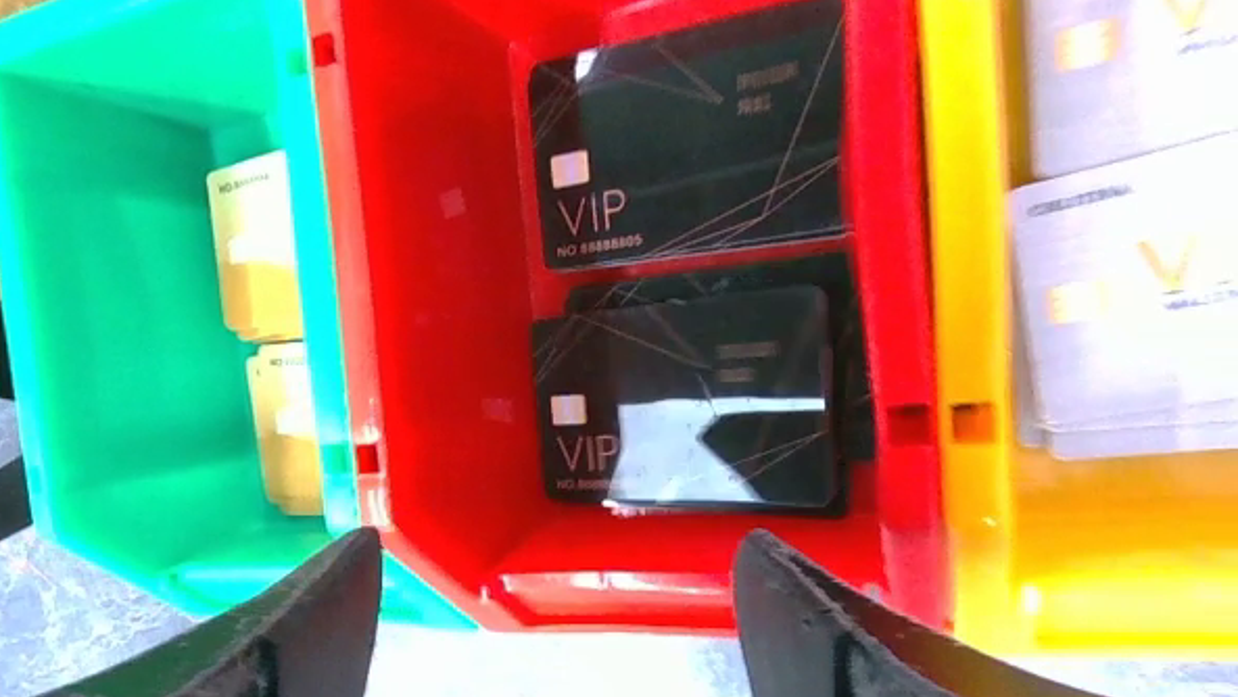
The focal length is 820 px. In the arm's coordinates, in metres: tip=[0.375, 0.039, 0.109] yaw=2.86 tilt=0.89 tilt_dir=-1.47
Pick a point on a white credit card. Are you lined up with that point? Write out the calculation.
White credit card: pixel (1124, 245)
Where the gripper would land, going straight down: (684, 491)
Gap right in the image ~ 0.100 m
Gap up in the image ~ 0.059 m
Image right, in the arm's axes = (cos(yaw), sin(yaw)) = (cos(2.86), sin(2.86)) = (-0.961, 0.278)
Image up, in the arm's axes = (-sin(yaw), cos(yaw)) = (-0.278, -0.961)
Move = gap right * image right + gap up * image up = 0.100 * (-0.961, 0.278) + 0.059 * (-0.278, -0.961) = (-0.113, -0.029) m
Target = tip + move = (0.375, 0.039) + (-0.113, -0.029) = (0.262, 0.010) m
Distance to move = sqrt((-0.113)**2 + (-0.029)**2) = 0.117 m
Lined up (within 0.02 m)? 0.117 >= 0.02, so no
